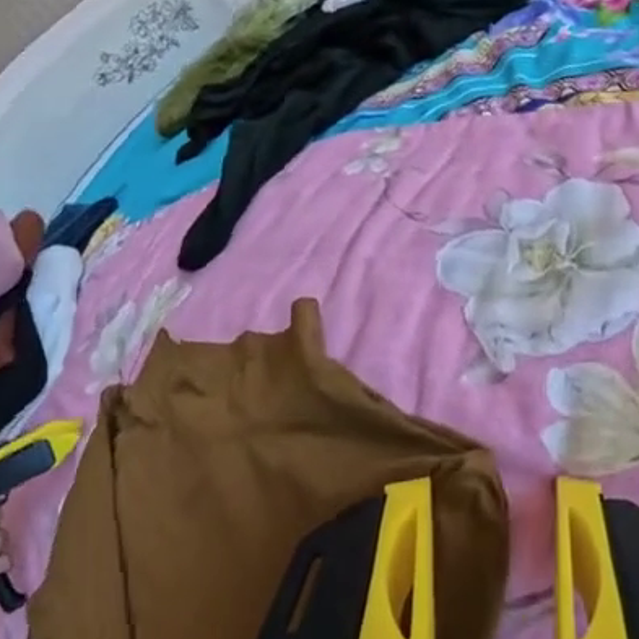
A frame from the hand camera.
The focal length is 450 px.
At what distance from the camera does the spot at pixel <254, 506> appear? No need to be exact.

about 8 inches

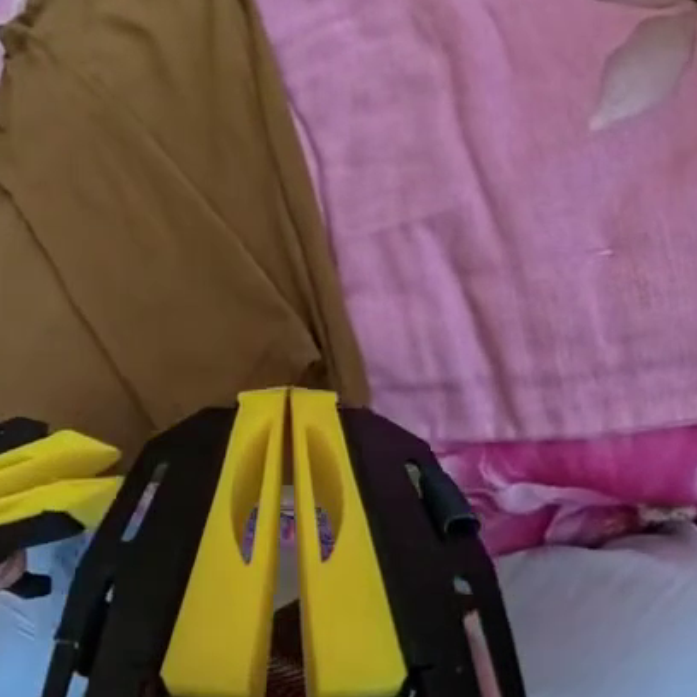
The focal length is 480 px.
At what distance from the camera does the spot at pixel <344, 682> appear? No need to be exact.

about 2 inches

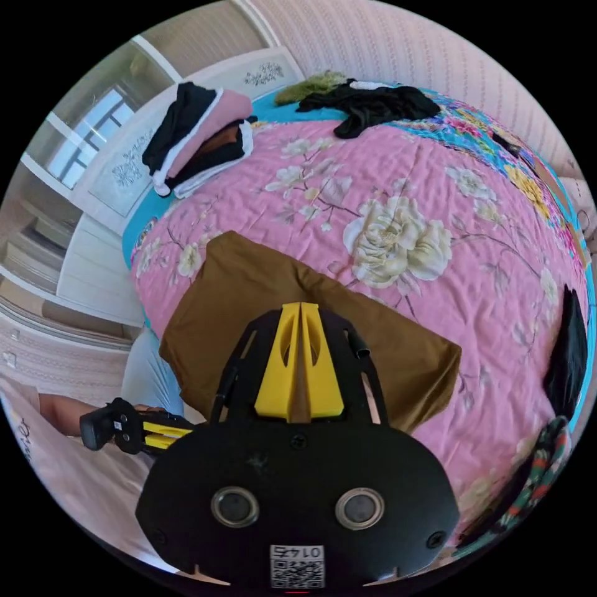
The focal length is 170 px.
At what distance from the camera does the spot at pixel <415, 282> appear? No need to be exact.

about 7 inches

